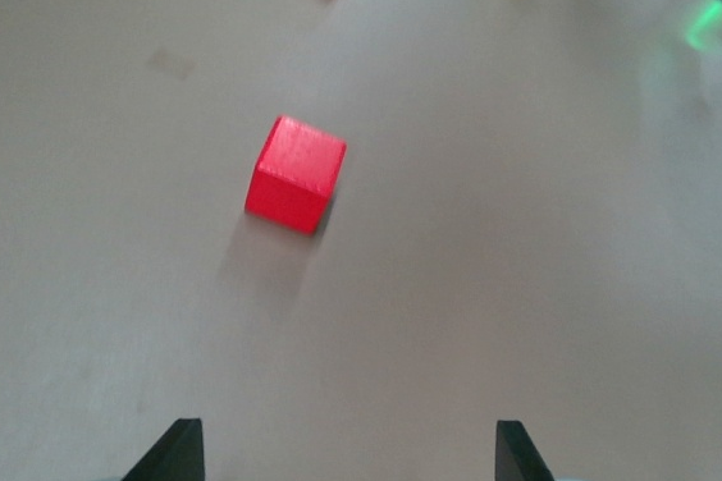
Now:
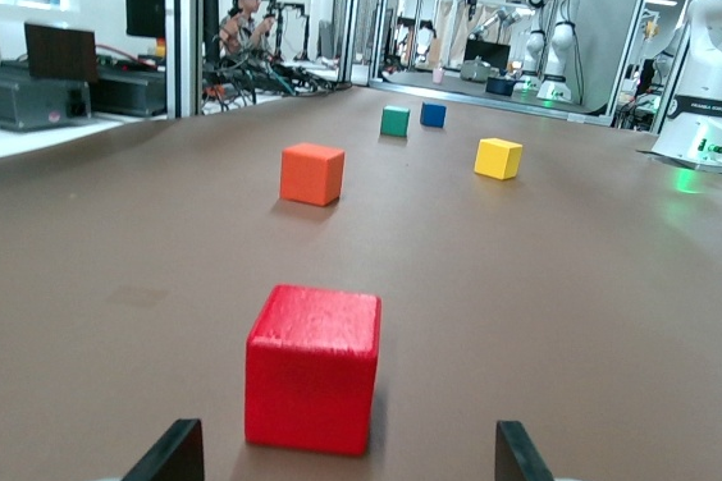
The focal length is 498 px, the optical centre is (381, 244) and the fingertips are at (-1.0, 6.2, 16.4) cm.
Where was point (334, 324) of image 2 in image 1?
[310, 162]
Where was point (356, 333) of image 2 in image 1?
[323, 173]
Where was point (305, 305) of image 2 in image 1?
[294, 139]
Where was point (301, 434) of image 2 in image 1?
[278, 216]
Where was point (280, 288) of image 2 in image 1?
[280, 120]
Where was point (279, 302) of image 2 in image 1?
[278, 133]
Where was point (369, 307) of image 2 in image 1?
[335, 152]
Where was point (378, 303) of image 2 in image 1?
[343, 148]
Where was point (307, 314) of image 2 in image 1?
[295, 148]
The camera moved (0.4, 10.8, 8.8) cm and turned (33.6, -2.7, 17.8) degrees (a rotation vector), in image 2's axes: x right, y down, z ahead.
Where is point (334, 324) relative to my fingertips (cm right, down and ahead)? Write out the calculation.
In image 1: (310, 162)
Lens distortion: small
Without the rotation = (310, 162) rotated by (-33.6, 2.7, -17.8) degrees = (354, 488)
Shift in y = 488 − 324 = 164 px
Pixels from centre = 488 − 244 = 244 px
Depth = (focal length × move down − pixels from centre × move ahead) / shift = (498 × 10.8 − 244 × 8.8) / 164 = (5378.4 − 2147.2) / 164 = 3231.2 / 164 = 19.7 cm
Right of the camera = (x − centre x) × depth / focal length = (334 − 381) × 19.7 / 498 = -1.9 cm
Down from the camera = (y − centre y) × depth / focal length = (324 − 244) × 19.7 / 498 = 3.2 cm
Offset = (right, down, depth) − fingertips = (-1.9, 3.2, 19.7) − (-1.0, 6.2, 16.4) = (-0.9, -3.0, 3.3) cm
Would closing now pinch that exact spot? no
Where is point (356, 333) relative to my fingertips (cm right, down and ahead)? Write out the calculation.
In image 1: (323, 173)
Lens distortion: small
Without the rotation = (323, 173) rotated by (-33.6, 2.7, -17.8) degrees = (371, 497)
Shift in y = 497 − 333 = 164 px
Pixels from centre = 497 − 244 = 253 px
Depth = (focal length × move down − pixels from centre × move ahead) / shift = (498 × 10.8 − 253 × 8.8) / 164 = (5378.4 − 2226.4) / 164 = 3152 / 164 = 19.2 cm
Right of the camera = (x − centre x) × depth / focal length = (356 − 381) × 19.2 / 498 = -1.0 cm
Down from the camera = (y − centre y) × depth / focal length = (333 − 244) × 19.2 / 498 = 3.4 cm
Offset = (right, down, depth) − fingertips = (-1.0, 3.4, 19.2) − (-1.0, 6.2, 16.4) = (0.0, -2.8, 2.8) cm
Would closing now pinch that exact spot? no
